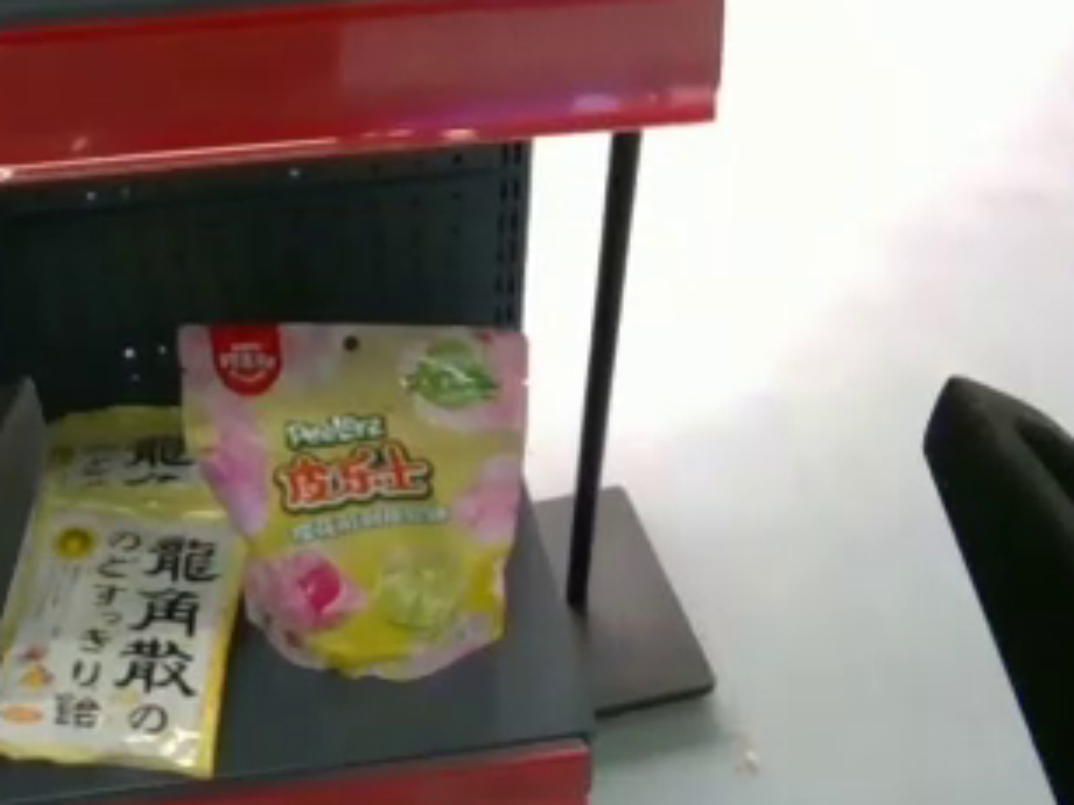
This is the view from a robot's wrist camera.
[request] Wider than 8 centimetres? I mean the snack bags.
[reply] Yes
[request] what is distance of the snack bags to the camera
Use a full sentence.
[reply] From the look of it, the snack bags are 58.8 centimetres from the camera.
